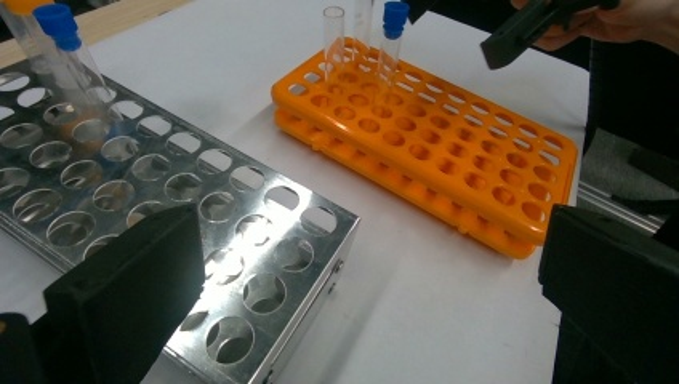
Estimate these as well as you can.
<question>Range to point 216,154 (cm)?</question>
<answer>Approx. 20.9 centimetres</answer>
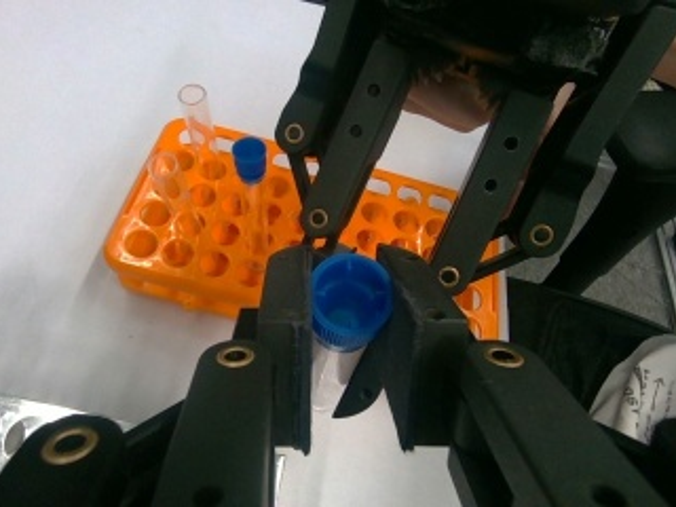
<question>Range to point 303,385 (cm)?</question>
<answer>Approx. 7.6 centimetres</answer>
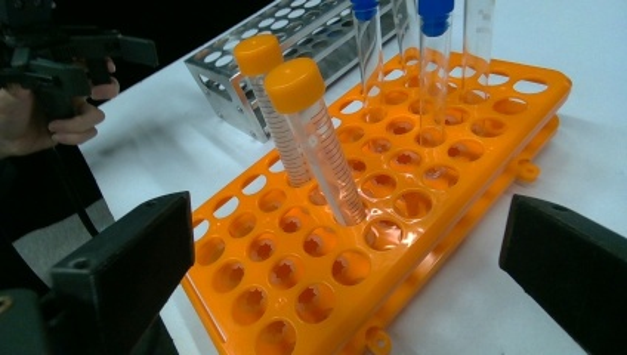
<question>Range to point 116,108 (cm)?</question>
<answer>Approx. 49.2 centimetres</answer>
